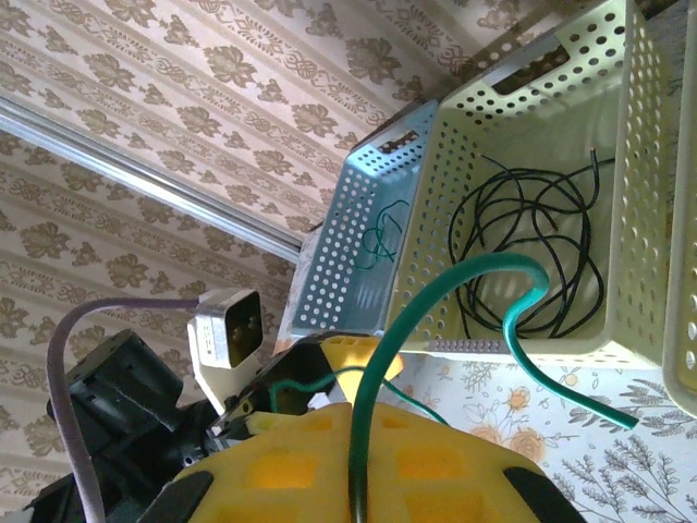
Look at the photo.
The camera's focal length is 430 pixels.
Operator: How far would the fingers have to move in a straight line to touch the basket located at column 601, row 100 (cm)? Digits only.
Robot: 42.7
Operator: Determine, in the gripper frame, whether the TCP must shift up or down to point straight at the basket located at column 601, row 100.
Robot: up
